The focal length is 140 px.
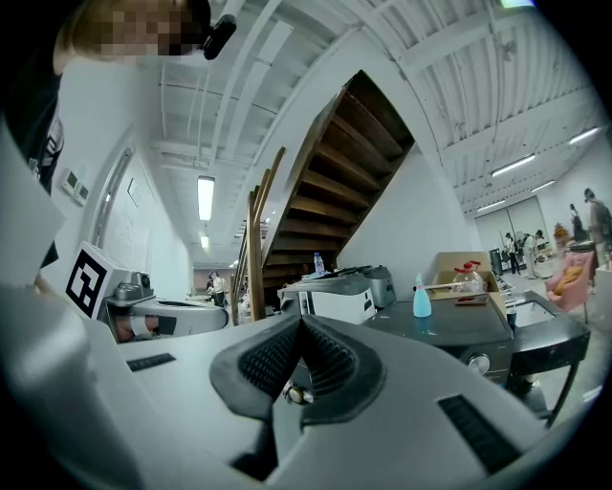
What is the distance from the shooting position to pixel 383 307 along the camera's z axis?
4.170 feet

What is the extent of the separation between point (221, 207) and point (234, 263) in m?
3.47

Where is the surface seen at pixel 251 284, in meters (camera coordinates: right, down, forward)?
(-0.680, 0.532, 1.657)

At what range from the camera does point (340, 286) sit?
0.89m

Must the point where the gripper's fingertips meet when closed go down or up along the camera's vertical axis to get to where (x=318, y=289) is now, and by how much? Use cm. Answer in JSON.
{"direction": "down", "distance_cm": 26.6}

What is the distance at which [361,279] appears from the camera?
0.99 m

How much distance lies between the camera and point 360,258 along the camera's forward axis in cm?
211.0

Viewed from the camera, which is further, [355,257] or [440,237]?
[355,257]

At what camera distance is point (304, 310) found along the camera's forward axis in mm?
946

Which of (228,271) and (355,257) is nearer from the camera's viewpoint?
(355,257)

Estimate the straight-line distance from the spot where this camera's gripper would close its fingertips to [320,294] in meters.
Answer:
0.85

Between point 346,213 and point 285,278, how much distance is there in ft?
4.44

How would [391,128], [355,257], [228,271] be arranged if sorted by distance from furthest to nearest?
1. [228,271]
2. [355,257]
3. [391,128]

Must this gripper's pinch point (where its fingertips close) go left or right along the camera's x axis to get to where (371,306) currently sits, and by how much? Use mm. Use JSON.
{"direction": "right", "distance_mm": 495}

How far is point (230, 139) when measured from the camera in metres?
1.12

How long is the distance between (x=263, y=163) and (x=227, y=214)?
1864 mm

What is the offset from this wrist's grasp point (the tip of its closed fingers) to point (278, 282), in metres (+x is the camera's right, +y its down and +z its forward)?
(-0.422, 0.587, 2.042)

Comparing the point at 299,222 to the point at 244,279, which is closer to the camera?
the point at 299,222

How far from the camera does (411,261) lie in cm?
154.8

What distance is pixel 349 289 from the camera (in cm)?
88.4

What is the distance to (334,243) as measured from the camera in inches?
91.29

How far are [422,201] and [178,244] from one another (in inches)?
190.97

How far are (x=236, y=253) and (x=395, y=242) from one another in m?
5.06

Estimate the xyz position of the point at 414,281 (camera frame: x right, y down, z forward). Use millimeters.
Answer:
(1326, 498, 1490)

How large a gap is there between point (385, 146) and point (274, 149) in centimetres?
129.5

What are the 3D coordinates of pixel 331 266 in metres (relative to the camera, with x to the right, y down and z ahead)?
(0.428, 0.435, 2.438)

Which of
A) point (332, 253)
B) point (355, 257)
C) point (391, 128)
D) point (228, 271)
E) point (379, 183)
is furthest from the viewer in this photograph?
point (228, 271)
